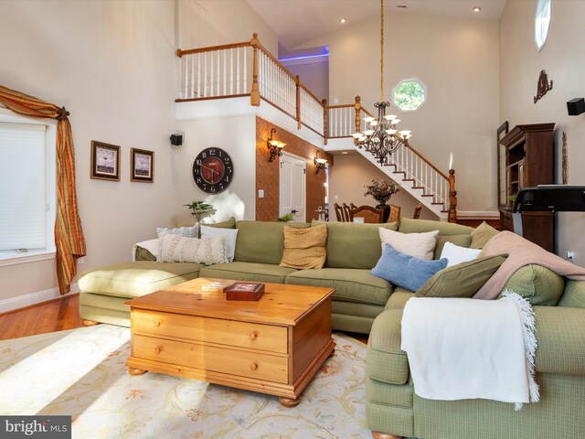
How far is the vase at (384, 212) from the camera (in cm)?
627.7
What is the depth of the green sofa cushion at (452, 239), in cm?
344.1
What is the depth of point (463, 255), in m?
2.885
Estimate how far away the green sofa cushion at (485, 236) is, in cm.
316.4
